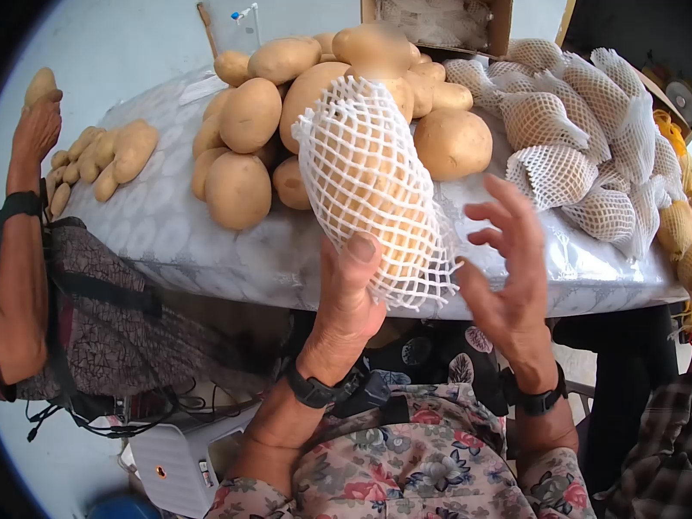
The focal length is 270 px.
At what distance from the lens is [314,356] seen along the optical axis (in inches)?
8.39

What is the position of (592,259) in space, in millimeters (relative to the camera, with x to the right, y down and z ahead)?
(318, -3, 234)

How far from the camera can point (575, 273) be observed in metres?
0.237

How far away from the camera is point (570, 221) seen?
0.871ft

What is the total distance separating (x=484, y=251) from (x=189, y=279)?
39.5 cm

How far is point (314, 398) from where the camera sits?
0.224m

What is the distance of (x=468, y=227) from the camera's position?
0.282 meters

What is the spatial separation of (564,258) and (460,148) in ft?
0.618

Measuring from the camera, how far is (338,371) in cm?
22.4

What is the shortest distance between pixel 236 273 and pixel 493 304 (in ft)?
0.936

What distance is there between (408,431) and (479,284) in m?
0.195

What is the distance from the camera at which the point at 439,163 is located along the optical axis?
261 mm

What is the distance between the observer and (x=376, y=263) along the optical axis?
154 millimetres

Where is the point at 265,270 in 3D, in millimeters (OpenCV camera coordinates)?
(-94, 12, 302)

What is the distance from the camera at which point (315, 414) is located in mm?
242

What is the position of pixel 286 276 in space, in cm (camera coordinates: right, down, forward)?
(-6.9, 1.9, 30.0)

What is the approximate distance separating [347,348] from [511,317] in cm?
13.1

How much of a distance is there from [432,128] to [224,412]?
83.1 centimetres
